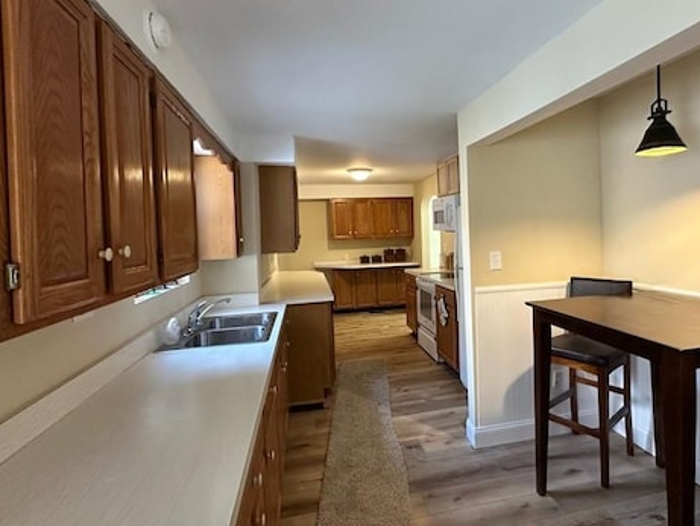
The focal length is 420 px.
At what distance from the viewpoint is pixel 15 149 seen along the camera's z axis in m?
0.82

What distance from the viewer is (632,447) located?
2.54 meters

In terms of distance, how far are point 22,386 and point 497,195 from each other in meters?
2.54

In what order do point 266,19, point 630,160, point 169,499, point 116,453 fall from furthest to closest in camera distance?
point 630,160, point 266,19, point 116,453, point 169,499

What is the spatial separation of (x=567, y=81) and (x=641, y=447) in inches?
93.1

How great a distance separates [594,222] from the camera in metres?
2.85

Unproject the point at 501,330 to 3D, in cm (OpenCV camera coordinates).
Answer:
(106, 46, 286)

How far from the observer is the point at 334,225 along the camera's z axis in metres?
7.64

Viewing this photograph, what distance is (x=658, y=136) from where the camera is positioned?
73.6 inches

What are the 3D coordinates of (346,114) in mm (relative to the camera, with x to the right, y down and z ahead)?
(-7, -1069, 3013)

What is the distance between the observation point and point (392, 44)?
6.01 ft

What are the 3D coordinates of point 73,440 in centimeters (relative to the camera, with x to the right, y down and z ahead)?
(-75, 48, 130)

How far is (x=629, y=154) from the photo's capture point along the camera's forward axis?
100 inches

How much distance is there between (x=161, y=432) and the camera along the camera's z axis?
1.32 metres

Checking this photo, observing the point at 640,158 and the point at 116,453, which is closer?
the point at 116,453

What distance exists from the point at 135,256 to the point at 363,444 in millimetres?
2137

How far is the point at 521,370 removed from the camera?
2.89 m

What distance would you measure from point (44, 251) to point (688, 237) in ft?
9.18

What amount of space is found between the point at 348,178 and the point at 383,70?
4733mm

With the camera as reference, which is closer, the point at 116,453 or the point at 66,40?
the point at 66,40

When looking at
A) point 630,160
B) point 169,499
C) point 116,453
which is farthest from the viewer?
point 630,160

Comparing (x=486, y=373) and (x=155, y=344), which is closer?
(x=155, y=344)

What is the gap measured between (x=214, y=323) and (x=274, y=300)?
871mm
